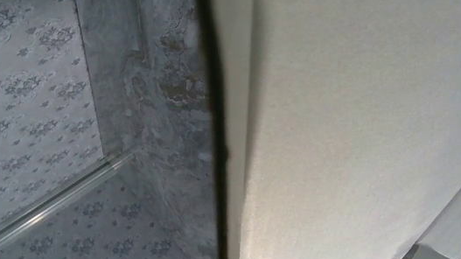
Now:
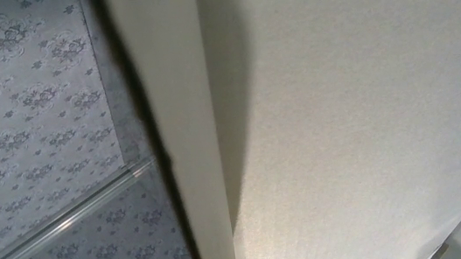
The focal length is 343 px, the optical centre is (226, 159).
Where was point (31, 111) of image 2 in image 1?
[12, 100]
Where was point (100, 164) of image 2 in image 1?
[79, 156]
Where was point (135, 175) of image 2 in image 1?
[114, 167]
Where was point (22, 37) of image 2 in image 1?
[9, 22]
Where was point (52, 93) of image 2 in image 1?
[37, 82]
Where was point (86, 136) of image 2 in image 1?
[67, 126]
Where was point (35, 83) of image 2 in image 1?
[19, 71]
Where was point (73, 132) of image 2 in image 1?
[54, 122]
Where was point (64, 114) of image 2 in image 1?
[47, 103]
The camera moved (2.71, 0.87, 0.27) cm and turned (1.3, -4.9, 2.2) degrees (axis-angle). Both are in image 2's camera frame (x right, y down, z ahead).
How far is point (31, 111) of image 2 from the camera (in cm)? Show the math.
In image 1: (12, 100)
Lens distortion: small
With the camera's turn undone = (12, 100) rotated by (-1.3, 4.9, -2.2) degrees = (50, 118)
Parallax in x = 50 − 31 = 19 px
Pixels from centre = 50 − 226 = -176 px
Depth = (focal length × move right − pixels from centre × move ahead) ÷ parallax = (343 × 2.71 − (-176) × 0.27) ÷ 19 = (929.53 − (-47.52)) ÷ 19 = 977.05 ÷ 19 = 51.4 cm
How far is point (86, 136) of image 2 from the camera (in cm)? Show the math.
In image 1: (67, 126)
Lens distortion: small
With the camera's turn undone = (67, 126) rotated by (-1.3, 4.9, -2.2) degrees = (101, 140)
Parallax in x = 101 − 86 = 15 px
Pixels from centre = 101 − 226 = -125 px
Depth = (focal length × move right − pixels from centre × move ahead) ÷ parallax = (343 × 2.71 − (-125) × 0.27) ÷ 15 = (929.53 − (-33.75)) ÷ 15 = 963.28 ÷ 15 = 64.2 cm
